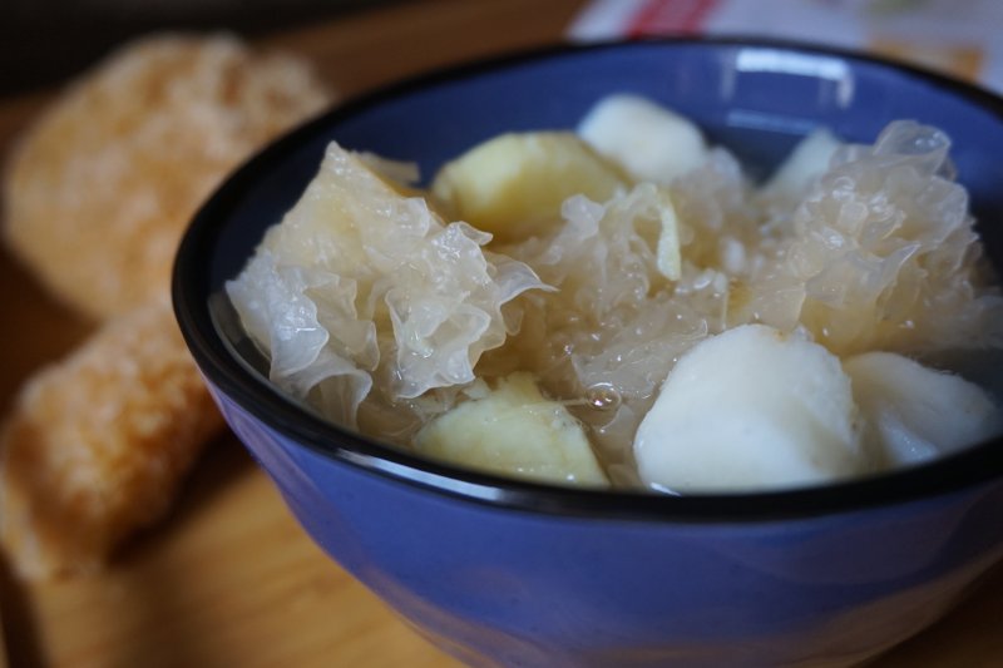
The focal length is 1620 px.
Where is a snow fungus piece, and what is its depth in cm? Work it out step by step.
Location: (372, 293)
Edge pixels: (227, 283), (543, 286)
Size in pixels = sqrt((543 - 227)^2 + (286 - 283)^2) = 316 px
Physical size: about 4.6 cm
Distance from the camera = focal length * physical size / size in pixels = 1620 * 4.6 / 316 = 23.6 cm
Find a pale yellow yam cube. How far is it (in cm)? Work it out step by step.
Location: (513, 438)
Edge pixels: (425, 425), (591, 450)
Size in pixels = sqrt((591 - 425)^2 + (450 - 425)^2) = 168 px
Physical size: about 2.3 cm
Distance from the camera = focal length * physical size / size in pixels = 1620 * 2.3 / 168 = 22.2 cm
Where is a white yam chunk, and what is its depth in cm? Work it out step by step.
Location: (750, 417)
Edge pixels: (637, 433), (853, 402)
Size in pixels = sqrt((853 - 637)^2 + (433 - 402)^2) = 218 px
Physical size: about 2.8 cm
Distance from the camera = focal length * physical size / size in pixels = 1620 * 2.8 / 218 = 20.8 cm
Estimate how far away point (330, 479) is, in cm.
20.7
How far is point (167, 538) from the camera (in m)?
0.294
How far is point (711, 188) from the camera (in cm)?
27.3
